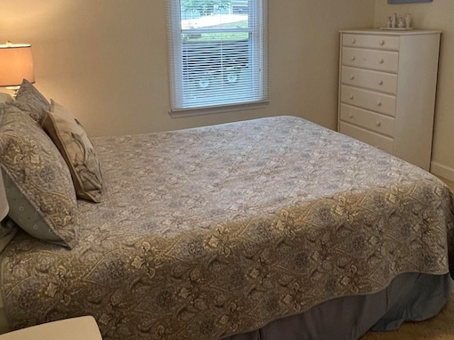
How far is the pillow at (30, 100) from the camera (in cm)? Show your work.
Edges: (18, 86), (48, 111)
Physical size ~ 19.0 cm
Size in the image = sqrt((48 - 18)**2 + (111 - 86)**2) = 39 px
Focal length ~ 420 px
Depth = focal length * physical size / size in the image = 420 * 19.0 / 39 = 204.6 cm
